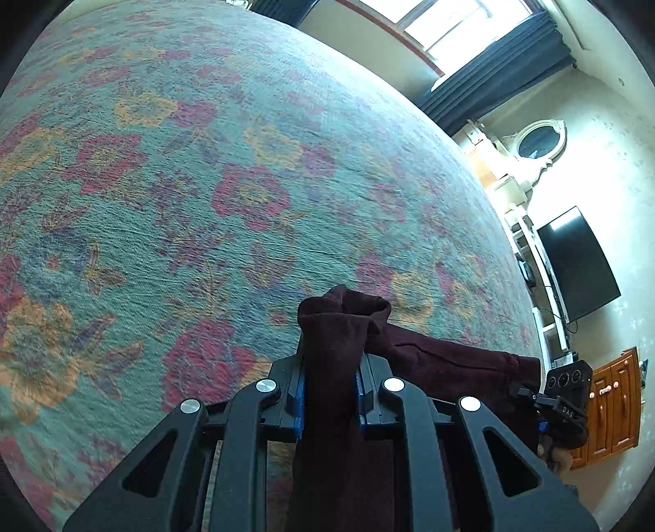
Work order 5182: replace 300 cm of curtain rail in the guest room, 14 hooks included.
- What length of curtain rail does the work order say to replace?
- The work order says to replace 300 cm of curtain rail.
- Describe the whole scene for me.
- This is a wide-angle view of a bedroom, with a large teal floral cover filling much of the picture and a piece of dark maroon fabric at the gripper. Across the room are a window with dark blue curtains, a white-framed oval mirror, a dark TV on the wall and an orange-brown wooden cabinet.
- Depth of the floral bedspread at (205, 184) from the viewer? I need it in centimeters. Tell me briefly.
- About 17 cm.
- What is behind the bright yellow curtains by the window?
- The curtains aren't yellow but dark blue, and they hang beside a bright window.
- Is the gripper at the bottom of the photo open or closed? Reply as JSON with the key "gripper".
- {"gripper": "open"}
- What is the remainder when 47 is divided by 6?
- The remainder is 5, since 6 times 7 is 42.
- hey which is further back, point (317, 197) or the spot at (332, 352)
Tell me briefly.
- Point (317, 197), it's more distant.
